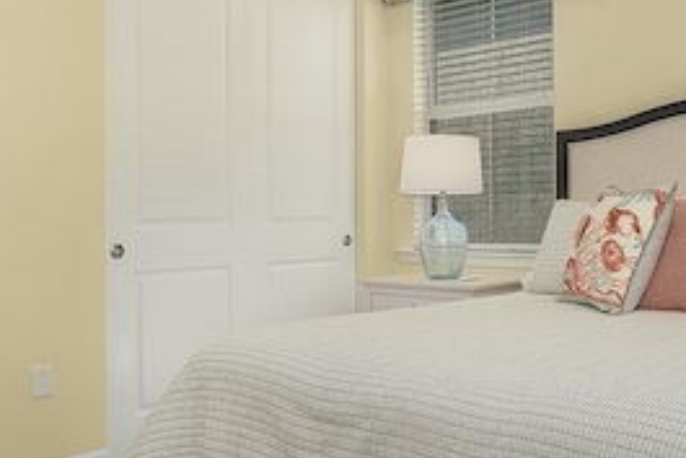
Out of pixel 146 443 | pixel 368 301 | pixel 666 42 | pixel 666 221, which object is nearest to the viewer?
pixel 146 443

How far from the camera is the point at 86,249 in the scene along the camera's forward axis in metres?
3.15

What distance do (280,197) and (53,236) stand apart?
43.4 inches

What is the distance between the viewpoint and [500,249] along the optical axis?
3870 mm

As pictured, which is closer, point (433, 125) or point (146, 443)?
point (146, 443)

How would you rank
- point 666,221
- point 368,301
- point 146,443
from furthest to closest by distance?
1. point 368,301
2. point 666,221
3. point 146,443

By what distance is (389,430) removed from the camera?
145cm

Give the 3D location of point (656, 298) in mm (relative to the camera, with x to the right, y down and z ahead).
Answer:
(923, 205, 2295)

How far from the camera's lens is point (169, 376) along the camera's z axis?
135 inches

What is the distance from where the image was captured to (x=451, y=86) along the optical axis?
409 centimetres

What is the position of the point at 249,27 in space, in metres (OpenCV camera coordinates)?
(-0.40, -0.91, 3.70)

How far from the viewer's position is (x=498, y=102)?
3879 mm

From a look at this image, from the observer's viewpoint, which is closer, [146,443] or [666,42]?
[146,443]

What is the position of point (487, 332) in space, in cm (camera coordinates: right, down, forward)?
(35, 25, 191)

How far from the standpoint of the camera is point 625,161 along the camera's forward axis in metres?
3.15

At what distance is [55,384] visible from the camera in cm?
307

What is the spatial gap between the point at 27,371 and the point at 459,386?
80.8 inches

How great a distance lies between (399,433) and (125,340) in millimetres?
2089

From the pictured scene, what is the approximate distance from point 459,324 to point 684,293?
710 mm

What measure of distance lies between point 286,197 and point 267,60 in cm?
64

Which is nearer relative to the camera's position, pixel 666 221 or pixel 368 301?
pixel 666 221

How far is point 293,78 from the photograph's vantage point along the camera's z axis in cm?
389

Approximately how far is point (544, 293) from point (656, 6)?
132 cm
